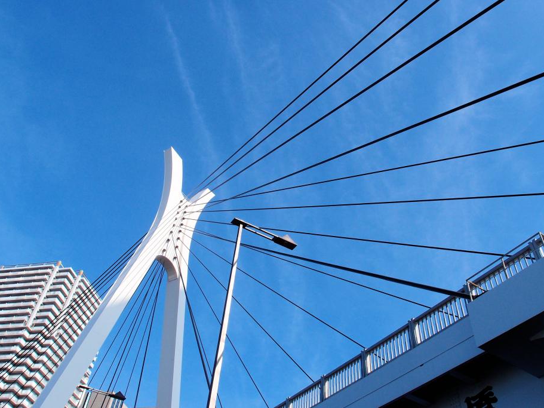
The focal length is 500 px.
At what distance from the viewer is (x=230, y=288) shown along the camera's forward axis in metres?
9.53

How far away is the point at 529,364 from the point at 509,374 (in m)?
0.96

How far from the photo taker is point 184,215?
636 inches

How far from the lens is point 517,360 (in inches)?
377

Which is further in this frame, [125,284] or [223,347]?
[125,284]

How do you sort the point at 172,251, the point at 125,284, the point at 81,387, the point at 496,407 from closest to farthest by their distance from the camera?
1. the point at 496,407
2. the point at 125,284
3. the point at 172,251
4. the point at 81,387

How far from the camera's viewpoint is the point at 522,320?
29.7ft

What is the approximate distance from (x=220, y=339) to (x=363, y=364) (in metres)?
6.38

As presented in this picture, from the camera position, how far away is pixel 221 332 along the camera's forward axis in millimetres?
8749

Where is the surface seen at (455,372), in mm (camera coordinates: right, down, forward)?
(3999, 3675, 10832)

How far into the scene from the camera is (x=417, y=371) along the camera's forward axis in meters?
11.7

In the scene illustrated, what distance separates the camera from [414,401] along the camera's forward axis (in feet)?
39.0

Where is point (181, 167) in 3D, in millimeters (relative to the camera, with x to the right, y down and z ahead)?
(-3066, -1230, 16982)

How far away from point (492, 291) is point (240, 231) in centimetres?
536

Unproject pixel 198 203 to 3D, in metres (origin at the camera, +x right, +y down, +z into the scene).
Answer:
(-2.44, -0.02, 16.65)

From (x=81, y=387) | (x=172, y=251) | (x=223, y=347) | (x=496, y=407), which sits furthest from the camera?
(x=81, y=387)

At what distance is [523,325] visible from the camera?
9137mm

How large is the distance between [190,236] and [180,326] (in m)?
3.09

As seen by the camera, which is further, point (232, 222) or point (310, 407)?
point (310, 407)

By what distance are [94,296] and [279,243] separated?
8731mm

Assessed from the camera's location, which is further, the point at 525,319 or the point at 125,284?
the point at 125,284

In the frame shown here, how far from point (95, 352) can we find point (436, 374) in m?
7.58

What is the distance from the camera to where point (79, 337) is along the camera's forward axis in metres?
11.2
